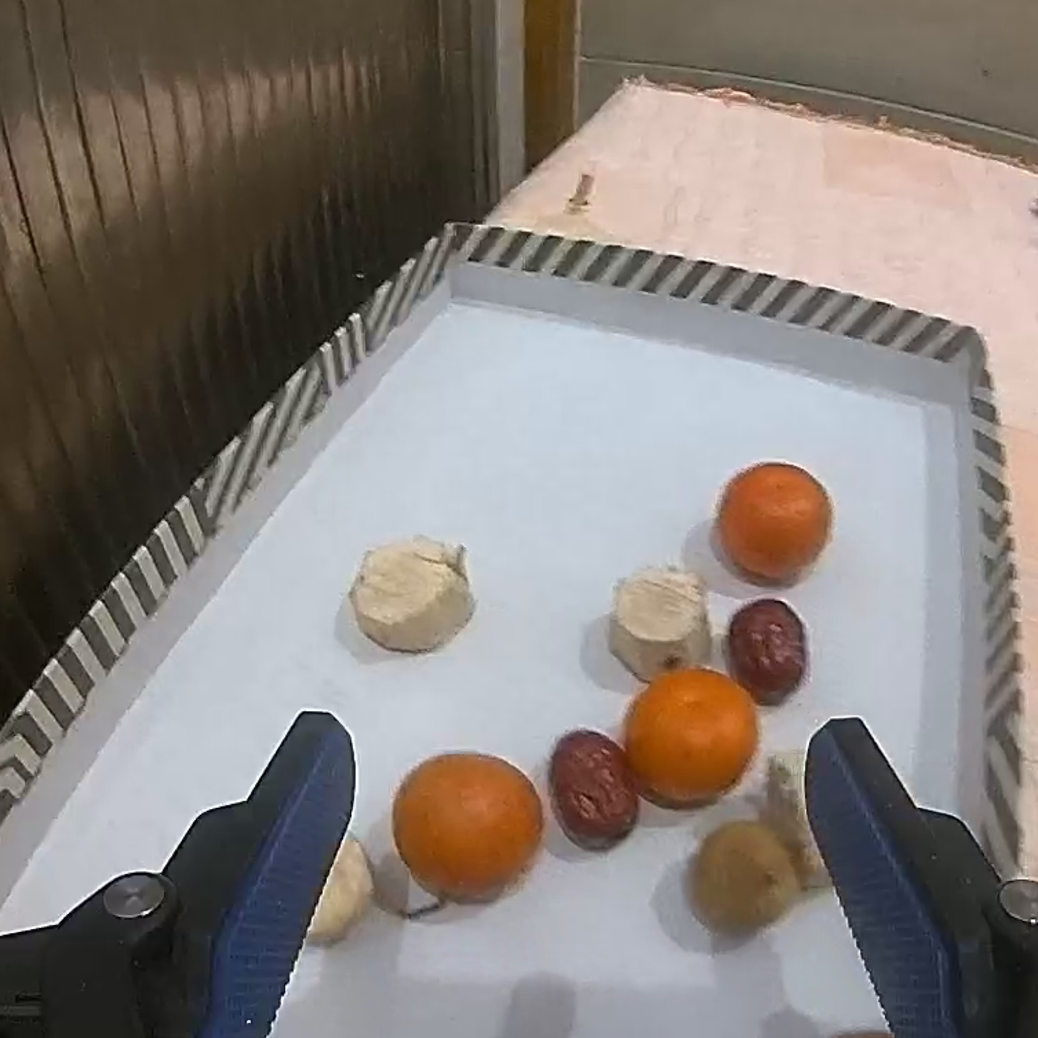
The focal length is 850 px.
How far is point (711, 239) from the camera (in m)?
0.431
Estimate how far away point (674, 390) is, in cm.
32.1
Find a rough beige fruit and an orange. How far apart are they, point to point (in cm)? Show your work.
Rough beige fruit: at (407, 596), depth ≈ 22.2 cm
Orange: at (691, 727), depth ≈ 18.7 cm
Gap in the image plane ≈ 7.6 cm
Depth gap = 22.2 - 18.7 = 3.5 cm
Distance = sqrt(gap in the image plane^2 + depth gap^2) = sqrt(7.6^2 + 3.5^2) = 8.4 cm
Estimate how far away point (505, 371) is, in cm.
32.6
